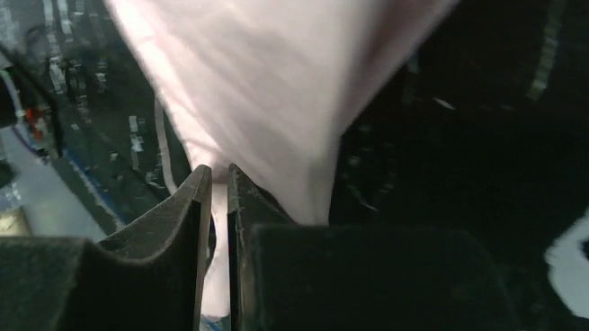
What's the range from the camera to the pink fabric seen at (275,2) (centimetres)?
roughly 12.8cm
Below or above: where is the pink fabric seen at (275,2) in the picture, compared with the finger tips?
above
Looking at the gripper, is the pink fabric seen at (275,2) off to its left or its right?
right
